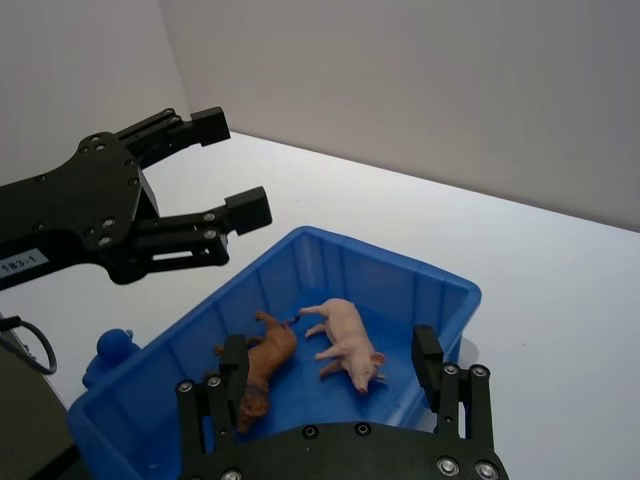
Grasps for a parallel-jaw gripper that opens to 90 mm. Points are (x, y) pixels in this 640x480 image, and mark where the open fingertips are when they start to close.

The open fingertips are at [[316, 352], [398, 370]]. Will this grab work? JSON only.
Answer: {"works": true}

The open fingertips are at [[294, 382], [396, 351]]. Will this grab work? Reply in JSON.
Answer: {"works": true}

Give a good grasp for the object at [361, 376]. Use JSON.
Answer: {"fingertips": [[303, 367], [378, 341]]}

